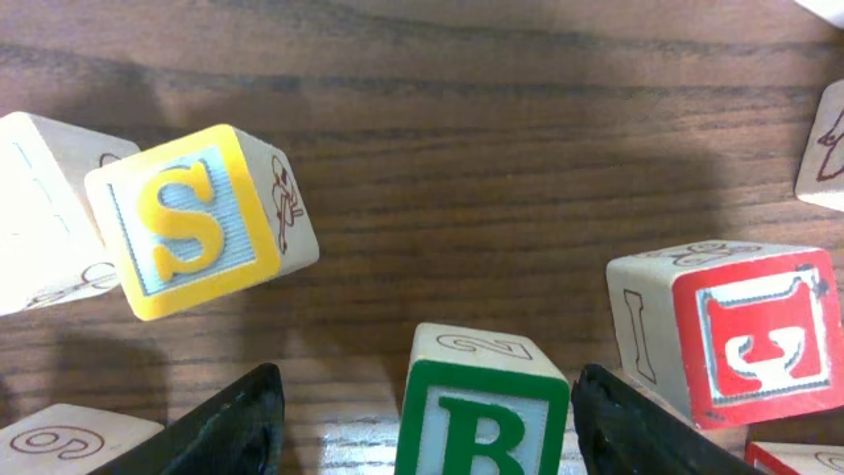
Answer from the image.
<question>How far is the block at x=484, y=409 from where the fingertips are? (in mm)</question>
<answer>Roughly 21 mm.</answer>
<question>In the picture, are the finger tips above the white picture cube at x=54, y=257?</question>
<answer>No.</answer>
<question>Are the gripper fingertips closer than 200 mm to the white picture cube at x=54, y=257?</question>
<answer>yes</answer>
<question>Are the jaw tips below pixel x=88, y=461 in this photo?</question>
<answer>No.</answer>
